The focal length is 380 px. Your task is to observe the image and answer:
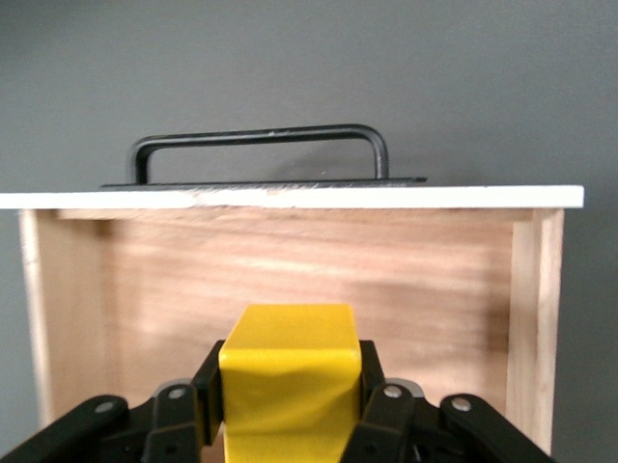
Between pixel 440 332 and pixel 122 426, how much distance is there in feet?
0.615

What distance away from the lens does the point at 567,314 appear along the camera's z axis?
0.325m

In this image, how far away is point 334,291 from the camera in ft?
0.812

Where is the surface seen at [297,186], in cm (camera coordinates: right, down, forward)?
(-0.7, -2.3, 19.0)

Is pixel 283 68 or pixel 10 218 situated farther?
pixel 10 218

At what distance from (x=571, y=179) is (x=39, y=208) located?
15.59 inches

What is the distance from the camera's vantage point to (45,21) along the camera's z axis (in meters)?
0.389

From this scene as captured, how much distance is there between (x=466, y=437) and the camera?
0.096 meters

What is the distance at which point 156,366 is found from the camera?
0.288m

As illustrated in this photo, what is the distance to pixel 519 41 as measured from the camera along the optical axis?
0.297 meters

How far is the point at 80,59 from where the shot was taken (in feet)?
1.274

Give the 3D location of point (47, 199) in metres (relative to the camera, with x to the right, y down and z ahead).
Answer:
(-0.152, -0.020, 0.214)

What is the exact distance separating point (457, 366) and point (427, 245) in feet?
0.264

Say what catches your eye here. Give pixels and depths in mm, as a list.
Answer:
- block (288, 381): 124 mm

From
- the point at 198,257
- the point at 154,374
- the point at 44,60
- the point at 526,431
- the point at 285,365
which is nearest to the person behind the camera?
the point at 285,365

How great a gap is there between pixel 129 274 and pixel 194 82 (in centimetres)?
19.9

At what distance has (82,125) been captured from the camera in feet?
1.317

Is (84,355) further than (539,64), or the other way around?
(539,64)
